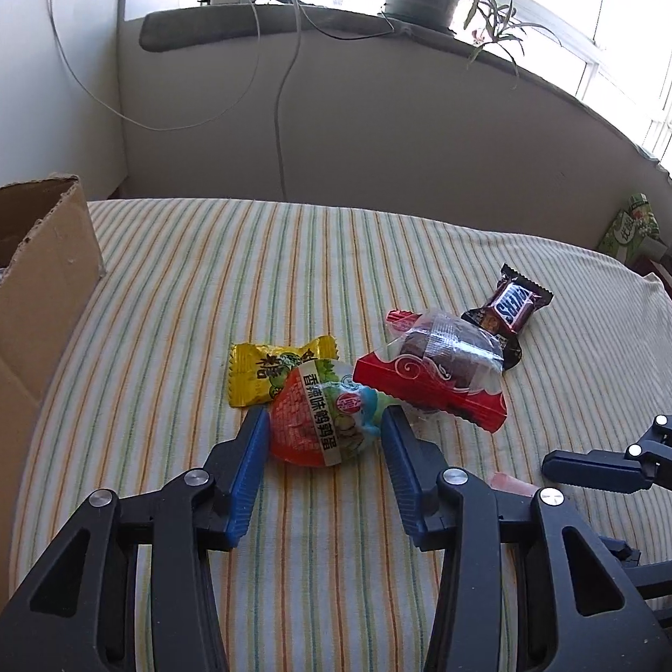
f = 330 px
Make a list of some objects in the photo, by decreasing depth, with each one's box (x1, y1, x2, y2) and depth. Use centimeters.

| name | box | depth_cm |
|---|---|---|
| brown chocolate bar | [462, 264, 553, 371] | 17.4 |
| yellow candy packet | [228, 335, 338, 407] | 13.4 |
| red clear wrapped snack | [353, 310, 507, 433] | 10.6 |

